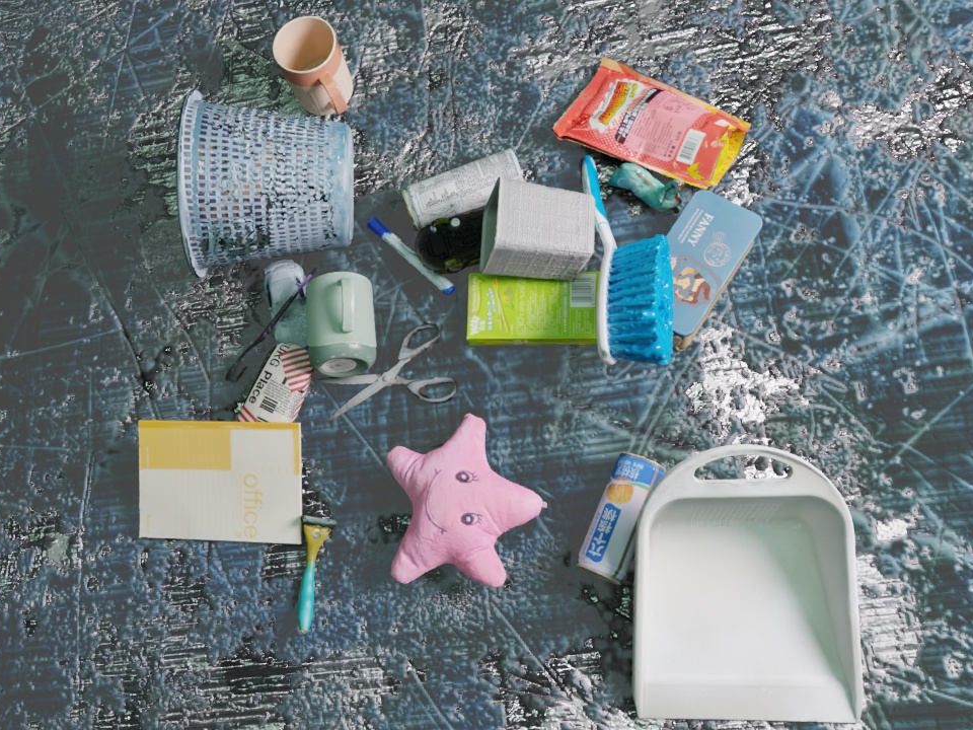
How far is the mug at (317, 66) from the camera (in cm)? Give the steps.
Endpoints: (294, 19), (331, 115)
Physical size ≈ 13.4 cm
Apparent size = sqrt((331 - 294)^2 + (115 - 19)^2) = 103 px
Focal length ≈ 930 px
Distance = focal length * physical size / apparent size = 930 * 13.4 / 103 = 121.0 cm
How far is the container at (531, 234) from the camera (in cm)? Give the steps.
Endpoints: (482, 229), (595, 229)
Physical size ≈ 12.9 cm
Apparent size = 595 - 482 = 113 px
Distance = focal length * physical size / apparent size = 930 * 12.9 / 113 = 106.2 cm
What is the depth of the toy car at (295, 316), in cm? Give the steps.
Endpoints: (284, 259), (286, 343)
Physical size ≈ 10.5 cm
Apparent size = sqrt((286 - 284)^2 + (343 - 259)^2) = 84 px
Distance = focal length * physical size / apparent size = 930 * 10.5 / 84 = 116.2 cm
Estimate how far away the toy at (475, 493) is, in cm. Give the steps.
Endpoints: (470, 413), (470, 578)
Physical size ≈ 18.3 cm
Apparent size = 578 - 413 = 165 px
Distance = focal length * physical size / apparent size = 930 * 18.3 / 165 = 103.1 cm
